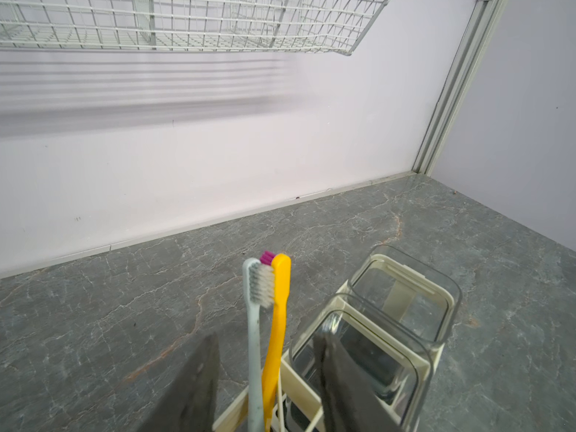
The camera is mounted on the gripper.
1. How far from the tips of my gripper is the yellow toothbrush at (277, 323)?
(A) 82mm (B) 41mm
B
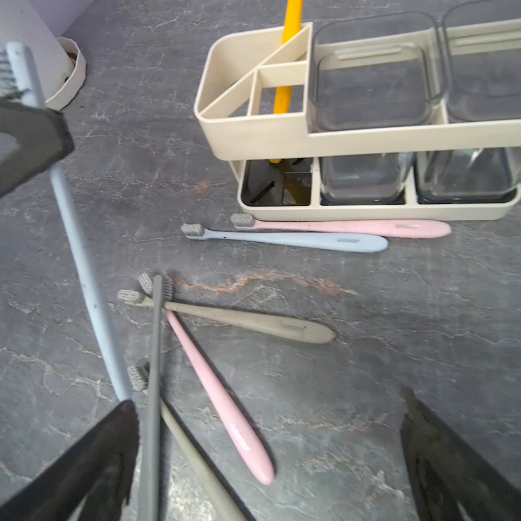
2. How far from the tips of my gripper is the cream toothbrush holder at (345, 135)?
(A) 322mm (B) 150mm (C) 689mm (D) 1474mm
B
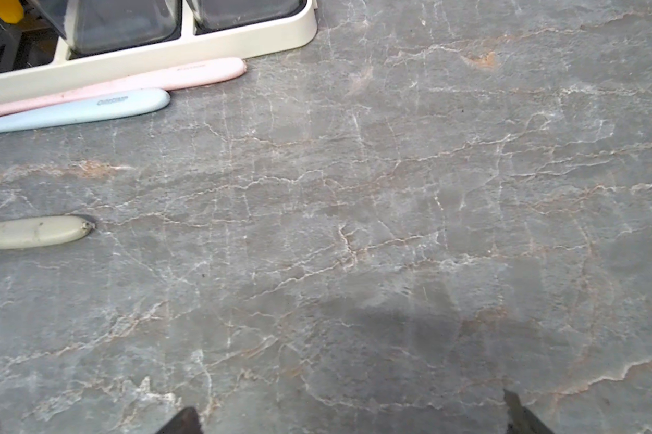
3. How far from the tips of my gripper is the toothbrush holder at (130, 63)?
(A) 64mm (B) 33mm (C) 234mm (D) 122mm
C
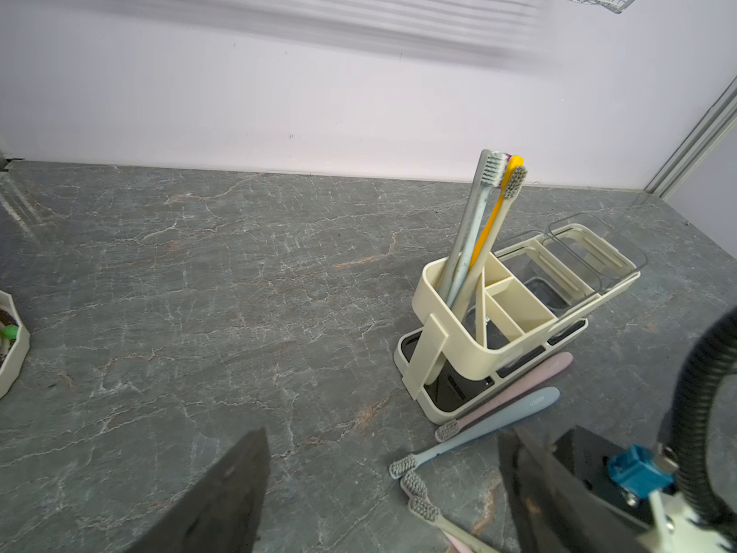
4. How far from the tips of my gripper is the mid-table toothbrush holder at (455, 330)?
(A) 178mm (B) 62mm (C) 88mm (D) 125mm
D
